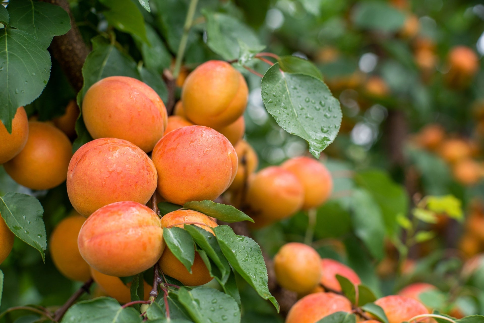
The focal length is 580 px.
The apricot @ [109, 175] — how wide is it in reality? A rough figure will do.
Around 5 cm.

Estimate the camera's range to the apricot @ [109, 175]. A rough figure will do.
Around 30 cm.

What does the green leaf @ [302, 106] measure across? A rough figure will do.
Around 4 cm.

